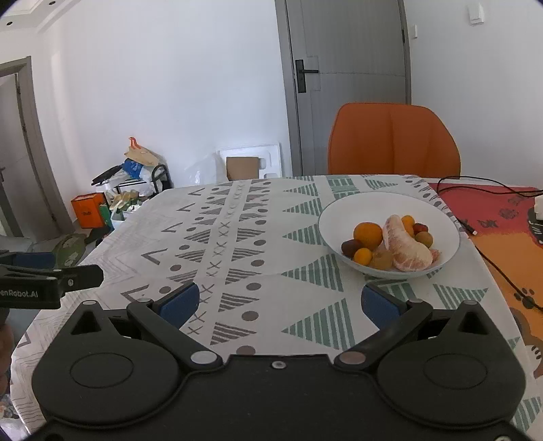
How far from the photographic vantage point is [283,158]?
1.793 m

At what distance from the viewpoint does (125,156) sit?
5.617 ft

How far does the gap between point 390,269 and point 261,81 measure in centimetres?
162.0

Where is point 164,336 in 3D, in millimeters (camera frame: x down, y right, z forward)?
(32, -33, 63)

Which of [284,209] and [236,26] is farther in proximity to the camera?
[236,26]

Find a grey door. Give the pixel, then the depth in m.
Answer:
(349,68), 1.408 m

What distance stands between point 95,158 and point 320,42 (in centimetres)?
213.8

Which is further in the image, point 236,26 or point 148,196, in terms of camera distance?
point 148,196

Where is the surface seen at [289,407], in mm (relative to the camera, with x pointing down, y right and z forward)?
(37, 2, 41)

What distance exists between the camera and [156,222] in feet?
1.603

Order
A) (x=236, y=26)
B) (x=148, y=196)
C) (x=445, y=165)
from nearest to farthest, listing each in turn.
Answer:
(x=445, y=165), (x=236, y=26), (x=148, y=196)

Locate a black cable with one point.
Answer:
[491, 261]

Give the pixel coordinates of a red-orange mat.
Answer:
(502, 210)

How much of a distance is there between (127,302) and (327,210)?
1.066 feet

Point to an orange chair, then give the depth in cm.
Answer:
[393,139], 77.5 cm

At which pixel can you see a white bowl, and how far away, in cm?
[333, 221], 36.9 cm

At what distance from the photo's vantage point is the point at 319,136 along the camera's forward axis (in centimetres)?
167.4

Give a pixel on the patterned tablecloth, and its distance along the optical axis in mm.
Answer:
(237, 244), 392 mm

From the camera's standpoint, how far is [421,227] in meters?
0.333

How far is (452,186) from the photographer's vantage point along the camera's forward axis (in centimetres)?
50.7

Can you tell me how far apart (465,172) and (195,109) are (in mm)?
1754

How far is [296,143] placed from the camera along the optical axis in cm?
171.5

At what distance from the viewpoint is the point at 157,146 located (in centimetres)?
179.2
